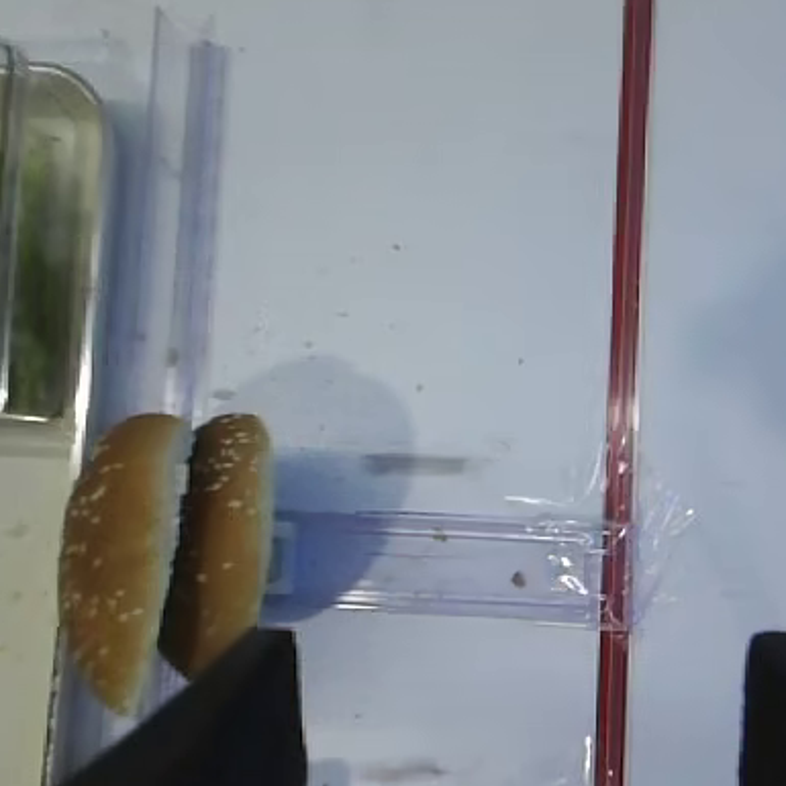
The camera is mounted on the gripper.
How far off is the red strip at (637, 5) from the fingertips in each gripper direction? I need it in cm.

right: 4.5 cm, up: 8.5 cm, forward: 31.5 cm

